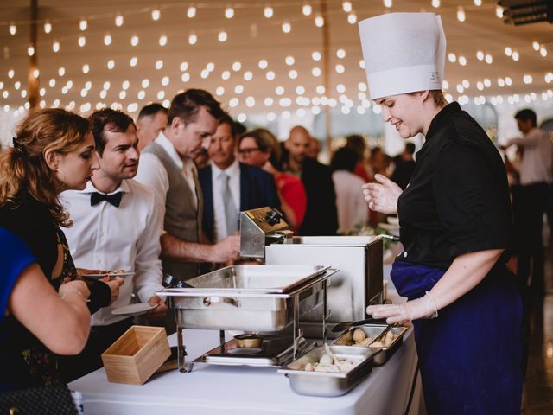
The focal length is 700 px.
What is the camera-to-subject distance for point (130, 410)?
1538mm

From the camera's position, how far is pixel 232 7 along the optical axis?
7.20 metres

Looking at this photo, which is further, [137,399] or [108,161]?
[108,161]

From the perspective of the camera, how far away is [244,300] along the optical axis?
158cm

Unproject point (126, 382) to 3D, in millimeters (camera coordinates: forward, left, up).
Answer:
(1632, 352, -410)

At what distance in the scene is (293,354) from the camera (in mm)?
1733

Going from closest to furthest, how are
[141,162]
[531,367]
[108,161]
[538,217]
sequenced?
[108,161]
[141,162]
[531,367]
[538,217]

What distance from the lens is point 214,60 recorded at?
25.6 ft

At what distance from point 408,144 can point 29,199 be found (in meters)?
7.65

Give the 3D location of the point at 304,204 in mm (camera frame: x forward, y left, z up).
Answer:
(4383, -177, 19)

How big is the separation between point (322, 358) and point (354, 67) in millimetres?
6962

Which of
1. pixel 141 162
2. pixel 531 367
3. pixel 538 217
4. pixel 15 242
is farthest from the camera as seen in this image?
pixel 538 217

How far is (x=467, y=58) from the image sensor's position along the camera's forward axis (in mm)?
8070

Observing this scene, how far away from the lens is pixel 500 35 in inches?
304

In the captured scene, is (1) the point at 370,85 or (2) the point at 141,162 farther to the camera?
(2) the point at 141,162

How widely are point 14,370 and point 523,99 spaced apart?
902 cm

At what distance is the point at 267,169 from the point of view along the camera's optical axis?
4504mm

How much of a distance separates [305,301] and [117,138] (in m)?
0.85

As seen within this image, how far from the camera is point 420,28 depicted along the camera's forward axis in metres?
1.87

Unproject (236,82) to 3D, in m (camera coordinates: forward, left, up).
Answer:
(8.23, 0.48, 1.48)

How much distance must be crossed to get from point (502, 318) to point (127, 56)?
6.03 metres

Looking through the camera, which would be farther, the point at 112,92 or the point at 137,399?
the point at 112,92

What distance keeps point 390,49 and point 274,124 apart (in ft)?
24.4
